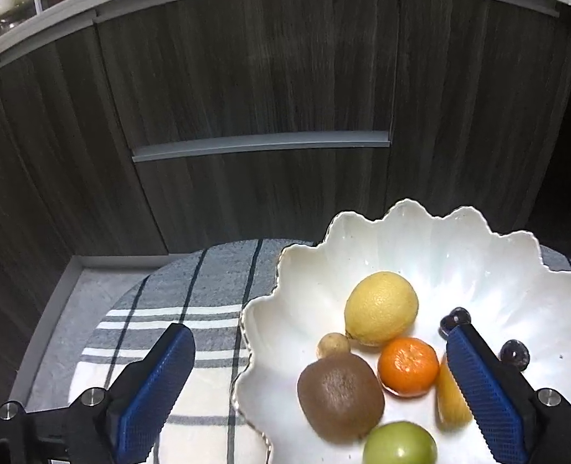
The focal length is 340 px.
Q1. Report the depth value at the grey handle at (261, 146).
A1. It's about 70.4 centimetres away.

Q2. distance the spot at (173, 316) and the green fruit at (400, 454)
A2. It comes to 24.1 centimetres.

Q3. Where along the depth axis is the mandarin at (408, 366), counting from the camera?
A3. Estimated at 21.5 centimetres.

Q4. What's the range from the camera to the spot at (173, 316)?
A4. Somewhere near 31.8 centimetres.

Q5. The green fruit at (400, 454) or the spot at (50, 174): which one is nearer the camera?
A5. Should be the green fruit at (400, 454).

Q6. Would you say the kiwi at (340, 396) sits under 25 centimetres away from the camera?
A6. yes

